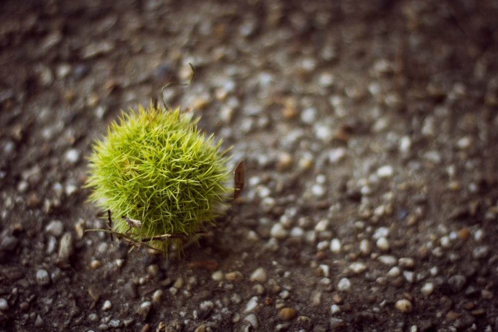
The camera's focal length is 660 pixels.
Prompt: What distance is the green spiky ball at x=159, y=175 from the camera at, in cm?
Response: 23.2cm.

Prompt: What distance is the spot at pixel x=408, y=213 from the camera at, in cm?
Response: 29.0cm.

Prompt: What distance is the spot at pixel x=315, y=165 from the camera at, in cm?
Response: 30.5cm.

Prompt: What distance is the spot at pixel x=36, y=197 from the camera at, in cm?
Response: 28.4cm.

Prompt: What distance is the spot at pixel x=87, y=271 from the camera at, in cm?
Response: 26.8cm.

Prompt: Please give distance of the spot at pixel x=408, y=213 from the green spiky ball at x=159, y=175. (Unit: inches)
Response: 4.7in.

